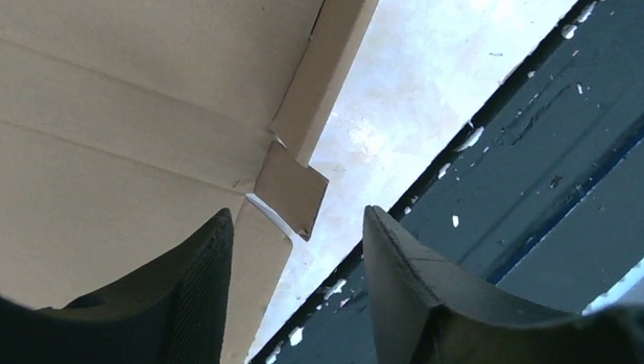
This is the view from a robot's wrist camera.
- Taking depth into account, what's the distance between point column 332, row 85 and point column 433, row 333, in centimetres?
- About 10 centimetres.
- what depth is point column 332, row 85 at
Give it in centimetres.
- That's 16 centimetres.
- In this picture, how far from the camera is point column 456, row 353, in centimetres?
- Its depth is about 6 centimetres.
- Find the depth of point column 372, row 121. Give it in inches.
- Estimated at 7 inches.
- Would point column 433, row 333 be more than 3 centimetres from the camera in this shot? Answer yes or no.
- yes
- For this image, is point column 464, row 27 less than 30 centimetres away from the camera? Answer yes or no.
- yes
